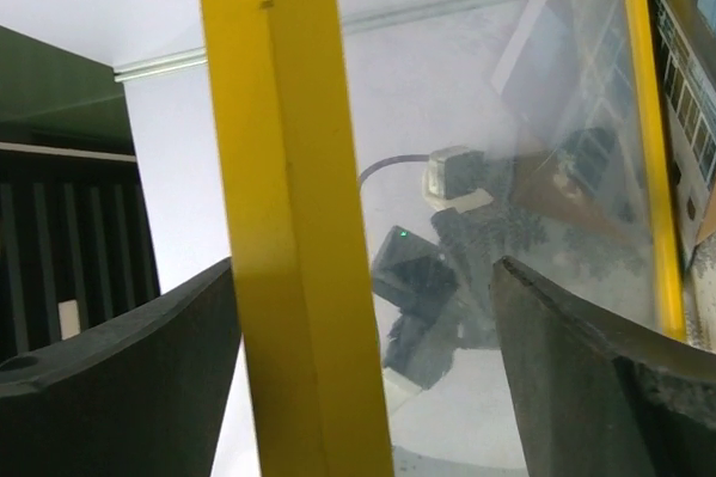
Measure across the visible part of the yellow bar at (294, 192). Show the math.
Real size ≈ 2.6 cm
Endpoints: (226, 200), (354, 185)
Size in the image = sqrt((354 - 226)^2 + (200 - 185)^2) = 129 px
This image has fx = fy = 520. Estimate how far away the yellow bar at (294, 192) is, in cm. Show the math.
Depth = focal length * real size / size in the image = 520 * 2.6 / 129 = 10.5 cm
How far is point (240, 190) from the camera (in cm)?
10.3
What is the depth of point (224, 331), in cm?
12.4
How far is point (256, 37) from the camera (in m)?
0.100
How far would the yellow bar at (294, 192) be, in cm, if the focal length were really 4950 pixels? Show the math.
Depth = focal length * real size / size in the image = 4950 * 2.6 / 129 = 99.8 cm
